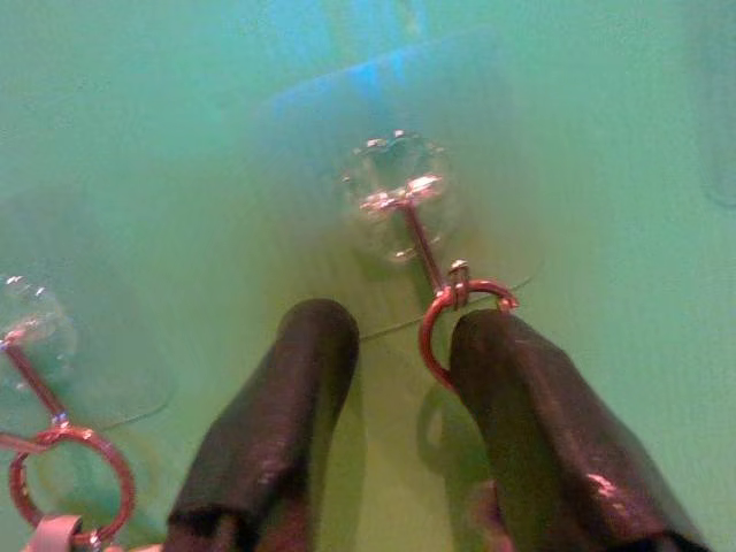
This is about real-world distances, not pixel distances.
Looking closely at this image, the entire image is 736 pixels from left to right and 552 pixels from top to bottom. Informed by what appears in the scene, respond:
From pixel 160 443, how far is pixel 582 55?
12.7 centimetres

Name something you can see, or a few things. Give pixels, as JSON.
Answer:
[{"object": "clear hook", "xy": [397, 189]}]

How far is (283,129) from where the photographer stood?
0.095m

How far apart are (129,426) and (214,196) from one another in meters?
0.057

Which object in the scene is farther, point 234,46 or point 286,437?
point 234,46

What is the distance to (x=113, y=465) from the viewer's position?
0.350 feet

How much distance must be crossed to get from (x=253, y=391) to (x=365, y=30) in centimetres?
7.2

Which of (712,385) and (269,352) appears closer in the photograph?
(269,352)

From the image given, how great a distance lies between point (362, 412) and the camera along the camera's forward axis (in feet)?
0.355

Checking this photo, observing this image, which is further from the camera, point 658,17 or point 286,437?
point 658,17

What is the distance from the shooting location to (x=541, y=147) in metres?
0.098

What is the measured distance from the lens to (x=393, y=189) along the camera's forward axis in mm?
97

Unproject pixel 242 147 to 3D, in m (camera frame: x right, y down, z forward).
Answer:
(-0.028, -0.028, 0.096)

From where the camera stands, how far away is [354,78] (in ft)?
0.305

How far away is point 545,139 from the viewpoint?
0.098m

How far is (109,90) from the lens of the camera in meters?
0.095

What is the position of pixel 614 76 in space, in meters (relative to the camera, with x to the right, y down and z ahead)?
(0.051, -0.043, 0.097)

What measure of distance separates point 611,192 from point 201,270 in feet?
0.303
